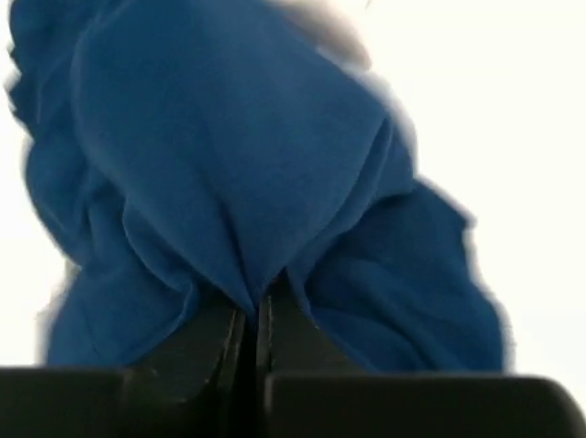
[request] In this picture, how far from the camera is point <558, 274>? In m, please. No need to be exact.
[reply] About 0.29 metres.
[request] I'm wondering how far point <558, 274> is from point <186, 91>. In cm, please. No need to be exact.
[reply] About 23 centimetres.
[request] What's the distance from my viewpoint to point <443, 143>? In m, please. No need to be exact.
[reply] About 0.30 metres.
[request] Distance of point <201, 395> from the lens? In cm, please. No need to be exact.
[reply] About 6 centimetres.
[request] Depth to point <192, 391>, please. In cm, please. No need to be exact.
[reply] About 7 centimetres.
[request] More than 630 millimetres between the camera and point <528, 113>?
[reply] No.
